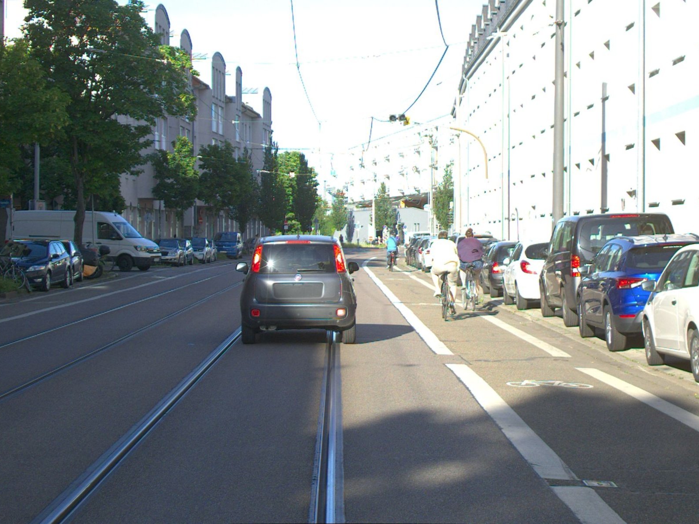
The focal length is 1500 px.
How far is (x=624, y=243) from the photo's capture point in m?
21.3

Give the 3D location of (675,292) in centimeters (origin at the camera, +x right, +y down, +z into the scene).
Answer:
(377, 35, 1737)

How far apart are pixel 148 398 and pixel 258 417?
178 cm

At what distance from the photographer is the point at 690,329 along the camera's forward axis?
53.9ft

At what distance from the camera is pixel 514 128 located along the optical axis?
226 feet

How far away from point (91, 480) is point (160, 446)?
1589mm

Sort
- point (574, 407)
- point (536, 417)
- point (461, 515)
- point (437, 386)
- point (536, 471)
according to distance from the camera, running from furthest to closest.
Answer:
point (437, 386) → point (574, 407) → point (536, 417) → point (536, 471) → point (461, 515)

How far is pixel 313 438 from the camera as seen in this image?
1116 centimetres

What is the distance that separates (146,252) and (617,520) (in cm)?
5580

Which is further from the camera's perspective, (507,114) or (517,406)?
(507,114)

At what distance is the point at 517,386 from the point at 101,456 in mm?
5977

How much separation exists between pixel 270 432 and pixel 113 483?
2328 mm

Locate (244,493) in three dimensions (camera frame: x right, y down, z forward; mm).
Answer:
(-613, 1346, 8753)

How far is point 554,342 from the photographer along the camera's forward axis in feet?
70.9

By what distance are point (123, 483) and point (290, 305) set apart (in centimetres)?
1076

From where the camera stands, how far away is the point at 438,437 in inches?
438

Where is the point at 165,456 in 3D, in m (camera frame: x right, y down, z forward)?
(-1.26, 1.32, 10.25)

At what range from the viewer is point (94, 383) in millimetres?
14950

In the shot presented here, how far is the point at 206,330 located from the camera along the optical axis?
2315 cm

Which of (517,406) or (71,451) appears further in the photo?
(517,406)

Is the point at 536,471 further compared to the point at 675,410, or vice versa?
the point at 675,410

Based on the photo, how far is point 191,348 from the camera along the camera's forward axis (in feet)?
63.8

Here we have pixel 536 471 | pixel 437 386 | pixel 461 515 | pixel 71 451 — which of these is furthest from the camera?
pixel 437 386
